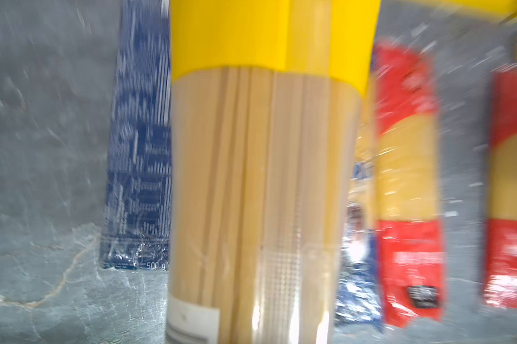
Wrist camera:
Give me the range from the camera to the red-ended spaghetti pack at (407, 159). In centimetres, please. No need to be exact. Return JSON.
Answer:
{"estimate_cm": 25}
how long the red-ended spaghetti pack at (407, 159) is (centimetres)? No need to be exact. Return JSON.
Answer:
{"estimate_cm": 27}
